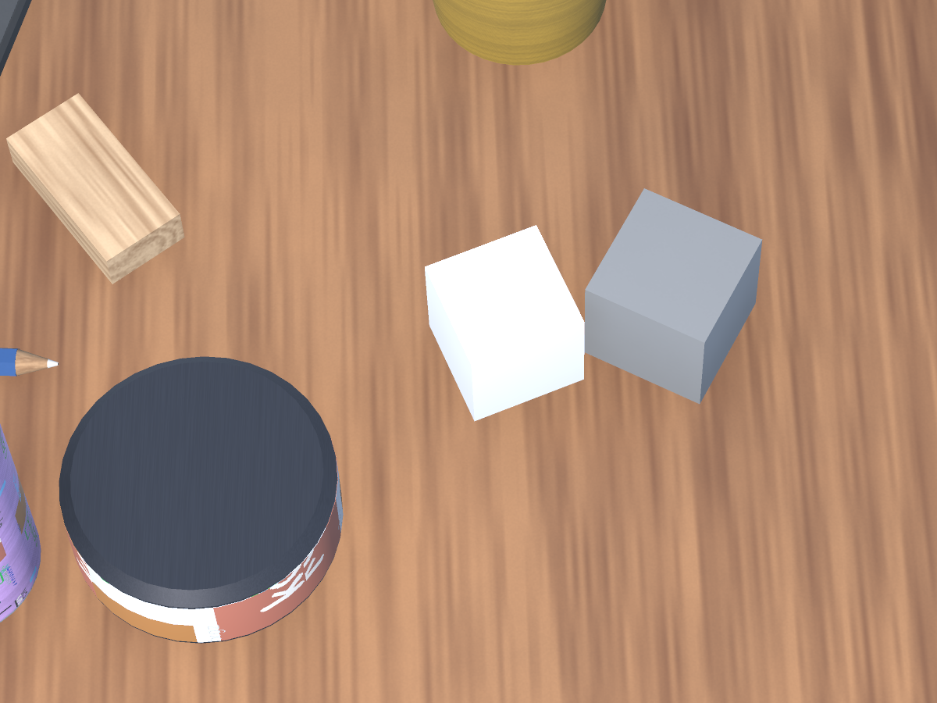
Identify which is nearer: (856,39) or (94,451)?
(94,451)

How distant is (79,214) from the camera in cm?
103.6

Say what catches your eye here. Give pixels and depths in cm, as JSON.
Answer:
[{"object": "can", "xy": [201, 499], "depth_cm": 96.4}, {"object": "block", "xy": [95, 188], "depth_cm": 104.0}]

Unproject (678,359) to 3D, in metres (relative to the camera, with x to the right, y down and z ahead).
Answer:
(0.066, 0.003, 0.995)

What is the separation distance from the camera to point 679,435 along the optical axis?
100.9 cm

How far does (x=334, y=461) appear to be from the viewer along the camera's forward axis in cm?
97.2

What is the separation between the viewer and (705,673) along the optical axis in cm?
97.0

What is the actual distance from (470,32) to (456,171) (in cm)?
4.7

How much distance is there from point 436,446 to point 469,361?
41mm

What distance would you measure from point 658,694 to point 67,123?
274mm

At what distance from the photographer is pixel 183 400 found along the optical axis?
0.98 metres

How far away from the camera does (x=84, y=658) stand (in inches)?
38.51

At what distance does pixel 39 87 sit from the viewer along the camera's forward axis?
1.08m

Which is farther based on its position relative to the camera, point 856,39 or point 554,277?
point 856,39

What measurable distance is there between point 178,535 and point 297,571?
0.04 meters

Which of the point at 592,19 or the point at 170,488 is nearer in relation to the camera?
the point at 170,488

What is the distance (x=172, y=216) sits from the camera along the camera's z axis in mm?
1034

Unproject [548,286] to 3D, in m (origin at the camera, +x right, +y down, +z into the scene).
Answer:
(0.025, -0.020, 0.992)
